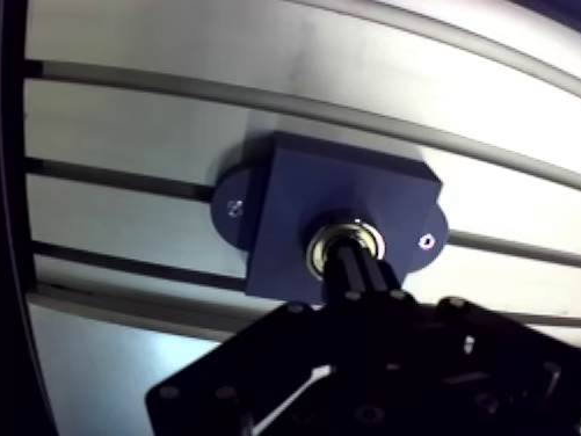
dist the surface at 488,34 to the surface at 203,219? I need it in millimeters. I get 164 millimeters.
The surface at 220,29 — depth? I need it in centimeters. Estimated at 17.4 centimeters.
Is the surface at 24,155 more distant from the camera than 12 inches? No
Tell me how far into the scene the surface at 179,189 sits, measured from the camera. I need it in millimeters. The surface at 179,189 sits about 213 millimeters away.
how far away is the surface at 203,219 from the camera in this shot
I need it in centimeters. Somewhere near 21.7 centimeters.
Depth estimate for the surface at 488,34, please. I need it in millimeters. Its depth is about 178 millimeters.
